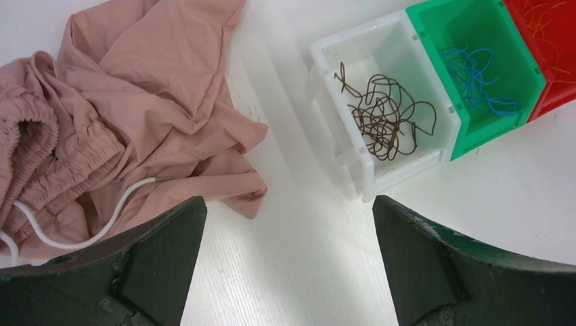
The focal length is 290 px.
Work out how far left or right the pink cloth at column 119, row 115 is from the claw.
15.3 centimetres to the left.

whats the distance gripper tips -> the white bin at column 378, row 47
30.0 centimetres.

